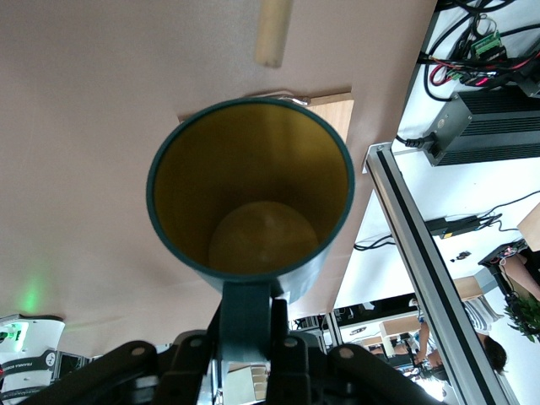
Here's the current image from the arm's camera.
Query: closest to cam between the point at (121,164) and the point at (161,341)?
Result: The point at (121,164).
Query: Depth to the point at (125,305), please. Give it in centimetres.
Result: 101.9 cm.
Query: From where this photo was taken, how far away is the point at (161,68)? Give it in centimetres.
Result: 37.2 cm.
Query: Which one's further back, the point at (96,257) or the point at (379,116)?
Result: The point at (96,257).
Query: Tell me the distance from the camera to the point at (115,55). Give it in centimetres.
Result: 34.9 cm.
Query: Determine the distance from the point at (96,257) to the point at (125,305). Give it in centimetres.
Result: 36.1 cm.
